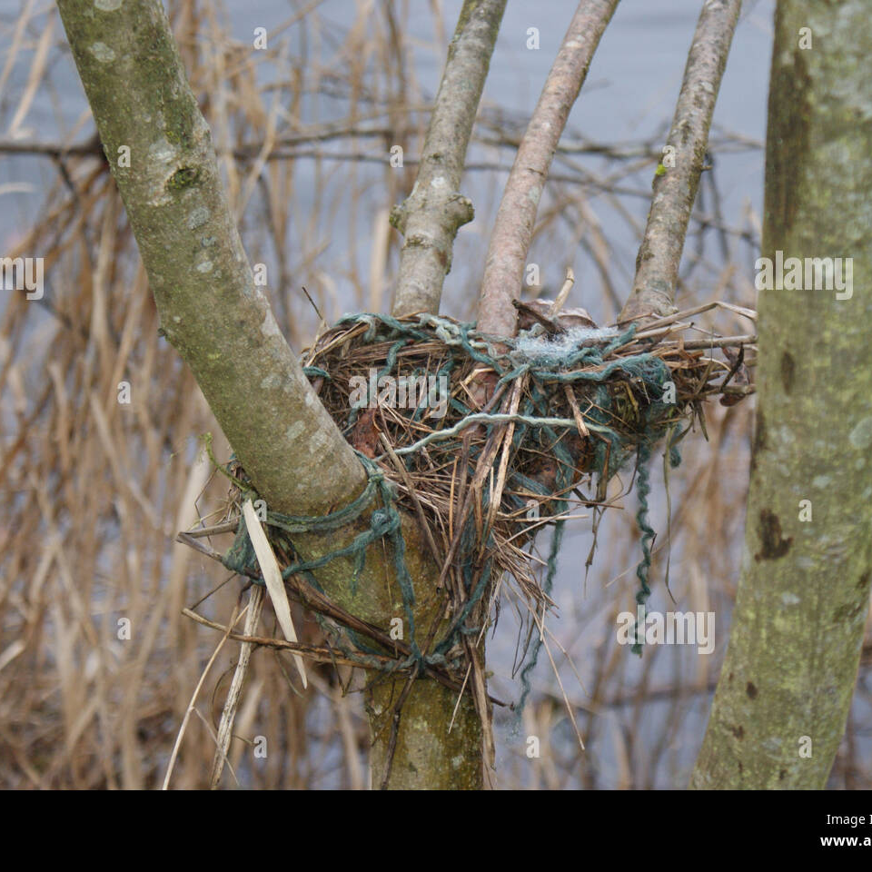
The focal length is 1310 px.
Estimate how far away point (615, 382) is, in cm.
41.3
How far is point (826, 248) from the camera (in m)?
0.30
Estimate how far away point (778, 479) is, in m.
0.32
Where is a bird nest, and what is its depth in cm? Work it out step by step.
Location: (507, 440)
Opposite edges: (223, 559), (752, 337)
Size in the image = √((752 − 223)² + (559 − 337)²) = 574 px
Actual size ≈ 18.0 cm
Depth = focal length × actual size / size in the image = 1310 × 18.0 / 574 = 41.1 cm
